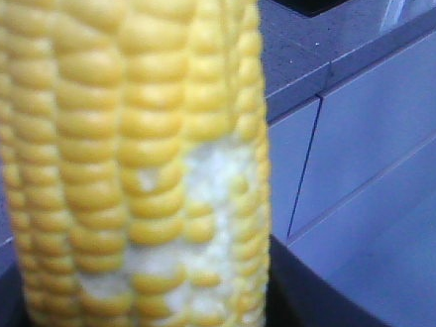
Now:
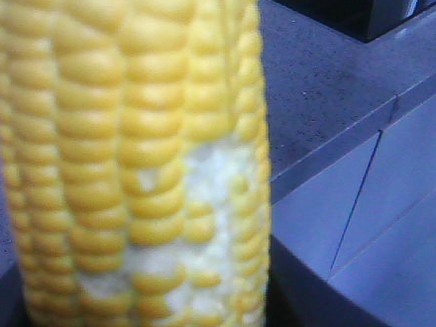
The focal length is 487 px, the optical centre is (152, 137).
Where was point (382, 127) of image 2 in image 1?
[321, 93]
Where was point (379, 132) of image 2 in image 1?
[318, 98]
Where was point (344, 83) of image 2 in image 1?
[285, 52]
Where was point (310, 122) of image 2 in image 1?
hidden
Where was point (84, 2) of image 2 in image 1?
moved
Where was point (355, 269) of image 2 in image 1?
[314, 237]
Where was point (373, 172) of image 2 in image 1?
[318, 138]
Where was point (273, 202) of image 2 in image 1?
hidden
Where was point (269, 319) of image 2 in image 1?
on the gripper
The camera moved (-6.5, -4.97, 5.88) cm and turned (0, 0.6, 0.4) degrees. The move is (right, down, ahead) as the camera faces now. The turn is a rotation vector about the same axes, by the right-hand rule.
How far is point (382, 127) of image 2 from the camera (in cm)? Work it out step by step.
Match in image 1: (321, 93)
Lens distortion: small
Corrected for the turn = (321, 93) rotated by (0, -0.6, -0.4) degrees = (315, 92)
Parallax in x = 315 − 382 = -67 px
Pixels from centre = 315 − 152 = 163 px
Depth = (focal length × move right − pixels from centre × move ahead) ÷ parallax = (487 × (-6.5) − 163 × 5.88) ÷ (-67) = (-3165.5 − 958.44) ÷ (-67) = -4123.94 ÷ (-67) = 61.6 cm
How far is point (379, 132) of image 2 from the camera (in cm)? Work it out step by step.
Match in image 1: (318, 98)
Lens distortion: small
Corrected for the turn = (318, 98) rotated by (0, -0.6, -0.4) degrees = (312, 97)
Parallax in x = 312 − 379 = -67 px
Pixels from centre = 312 − 152 = 160 px
Depth = (focal length × move right − pixels from centre × move ahead) ÷ parallax = (487 × (-6.5) − 160 × 5.88) ÷ (-67) = (-3165.5 − 940.8) ÷ (-67) = -4106.3 ÷ (-67) = 61.3 cm
